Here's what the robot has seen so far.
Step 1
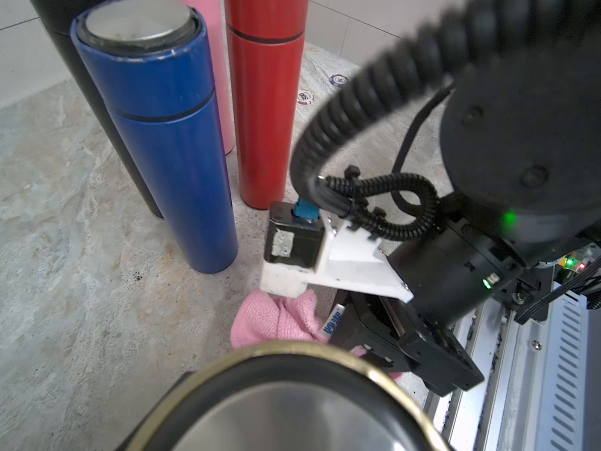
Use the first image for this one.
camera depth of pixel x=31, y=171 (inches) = 12.8
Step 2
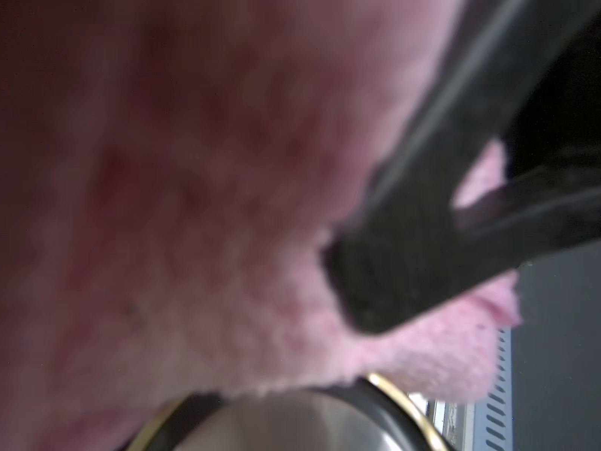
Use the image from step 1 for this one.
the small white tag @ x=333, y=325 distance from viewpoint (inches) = 7.4
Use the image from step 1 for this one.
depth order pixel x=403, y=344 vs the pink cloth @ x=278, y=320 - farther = pink cloth @ x=278, y=320
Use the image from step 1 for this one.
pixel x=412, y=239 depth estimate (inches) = 6.7
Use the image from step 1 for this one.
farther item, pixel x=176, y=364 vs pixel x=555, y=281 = pixel x=555, y=281
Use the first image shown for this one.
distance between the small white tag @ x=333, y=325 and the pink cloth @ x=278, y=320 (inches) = 1.8
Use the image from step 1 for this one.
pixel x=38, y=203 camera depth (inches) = 11.9
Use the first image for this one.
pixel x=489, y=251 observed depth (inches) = 5.7
